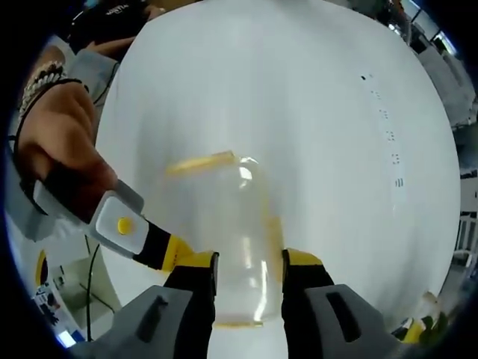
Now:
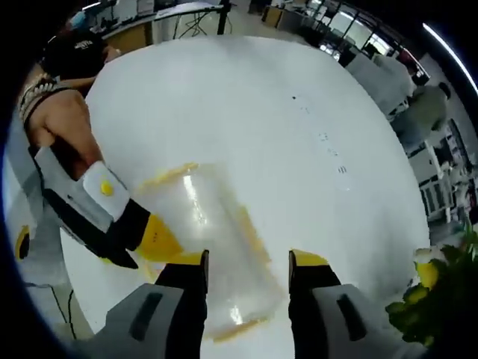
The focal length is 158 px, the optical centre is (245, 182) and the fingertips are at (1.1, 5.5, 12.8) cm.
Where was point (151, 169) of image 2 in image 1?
[184, 152]
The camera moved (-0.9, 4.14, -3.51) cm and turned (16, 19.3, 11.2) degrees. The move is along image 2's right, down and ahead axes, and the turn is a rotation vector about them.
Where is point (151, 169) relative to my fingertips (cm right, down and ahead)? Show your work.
Same point in image 1: (184, 152)
Lens distortion: too large to triangulate
Depth ≈ 21.0 cm
Right of the camera ≈ -14.3 cm
Down from the camera ≈ -1.9 cm
From the fingertips = (right, down, depth) − fingertips = (-14.3, -1.9, 21.0) − (1.1, 5.5, 12.8) = (-15.4, -7.4, 8.2) cm
Would the fingertips close on that exact spot? no
